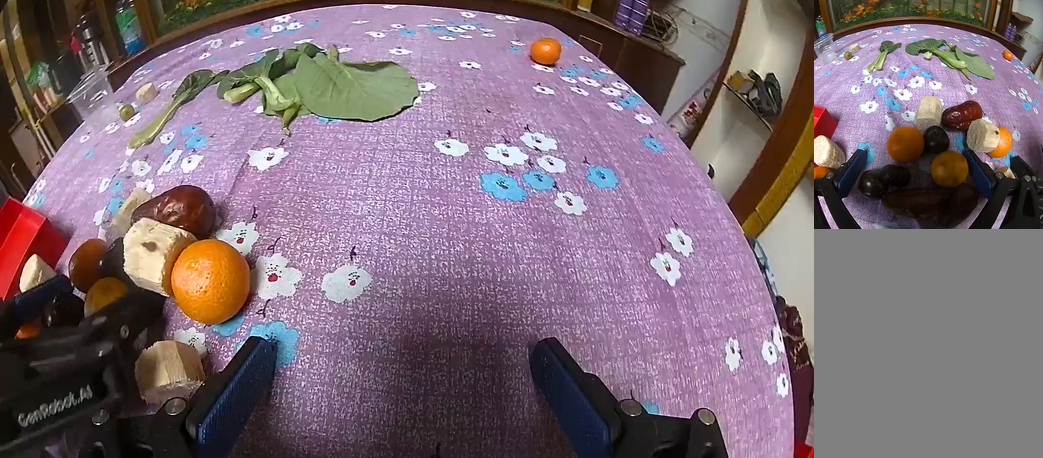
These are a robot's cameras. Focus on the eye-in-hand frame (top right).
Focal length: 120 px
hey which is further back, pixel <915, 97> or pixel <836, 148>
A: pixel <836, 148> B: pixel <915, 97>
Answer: B: pixel <915, 97>
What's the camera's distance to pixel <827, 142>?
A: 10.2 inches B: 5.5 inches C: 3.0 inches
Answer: C: 3.0 inches
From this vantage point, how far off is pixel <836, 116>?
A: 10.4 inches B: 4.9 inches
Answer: B: 4.9 inches
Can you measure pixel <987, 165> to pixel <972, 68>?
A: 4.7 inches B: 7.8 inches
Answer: B: 7.8 inches
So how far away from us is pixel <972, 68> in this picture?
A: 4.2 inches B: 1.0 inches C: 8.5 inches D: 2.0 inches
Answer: C: 8.5 inches
